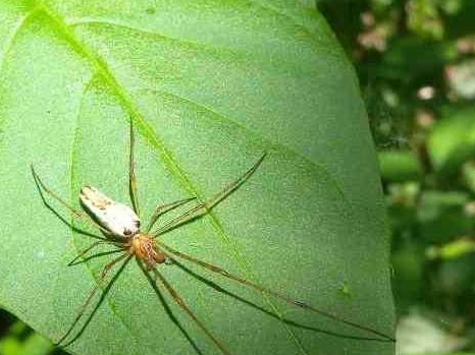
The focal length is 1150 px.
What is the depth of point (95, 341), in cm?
8.3
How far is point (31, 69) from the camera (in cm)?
8.6
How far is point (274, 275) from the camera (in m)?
0.09
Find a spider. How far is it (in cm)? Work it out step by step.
Position in the image: (159, 252)
Edge pixels: (31, 167), (391, 341)
Size in the image = sqrt((391 - 31)^2 + (341 - 167)^2) = 400 px
Physical size: about 3.2 cm
Depth = focal length * physical size / size in the image = 1150 * 3.2 / 400 = 9.2 cm
